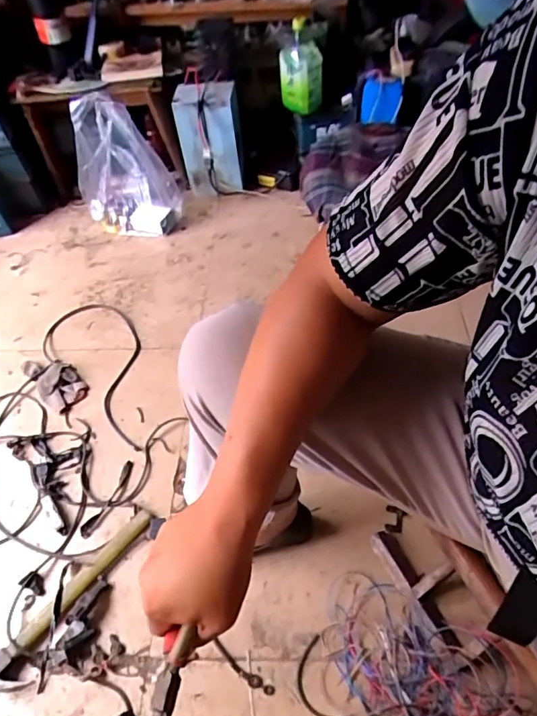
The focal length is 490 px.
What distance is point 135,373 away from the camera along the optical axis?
1.05 metres

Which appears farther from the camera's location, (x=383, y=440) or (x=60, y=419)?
(x=60, y=419)

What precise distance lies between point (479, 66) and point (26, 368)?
1.07m

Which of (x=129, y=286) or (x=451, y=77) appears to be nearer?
(x=451, y=77)

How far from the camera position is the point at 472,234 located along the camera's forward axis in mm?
276

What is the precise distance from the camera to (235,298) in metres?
1.24

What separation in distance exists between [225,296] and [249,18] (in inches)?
35.47

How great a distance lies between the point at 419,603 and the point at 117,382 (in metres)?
0.71

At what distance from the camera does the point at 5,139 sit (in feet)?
4.28

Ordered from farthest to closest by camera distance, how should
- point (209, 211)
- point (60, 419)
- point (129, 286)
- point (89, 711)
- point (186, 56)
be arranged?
point (186, 56) → point (209, 211) → point (129, 286) → point (60, 419) → point (89, 711)

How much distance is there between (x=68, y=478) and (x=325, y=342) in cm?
72.3

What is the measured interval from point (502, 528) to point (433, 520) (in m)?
0.12

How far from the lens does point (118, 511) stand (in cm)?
86.6

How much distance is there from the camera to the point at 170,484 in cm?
89.9

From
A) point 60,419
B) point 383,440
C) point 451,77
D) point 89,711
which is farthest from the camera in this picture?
point 60,419

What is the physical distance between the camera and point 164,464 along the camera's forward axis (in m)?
0.93

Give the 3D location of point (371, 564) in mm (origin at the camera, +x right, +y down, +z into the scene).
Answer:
(168, 338, 779)

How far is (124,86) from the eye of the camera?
1.35 meters

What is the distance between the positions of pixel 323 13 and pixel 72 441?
128.9 centimetres

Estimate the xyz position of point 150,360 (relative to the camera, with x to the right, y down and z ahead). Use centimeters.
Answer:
(-25.8, 0.7, 107.1)

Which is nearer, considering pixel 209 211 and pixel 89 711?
pixel 89 711

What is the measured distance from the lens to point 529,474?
0.29 metres

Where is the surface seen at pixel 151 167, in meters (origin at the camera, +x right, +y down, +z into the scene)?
(-0.302, -0.492, 1.288)
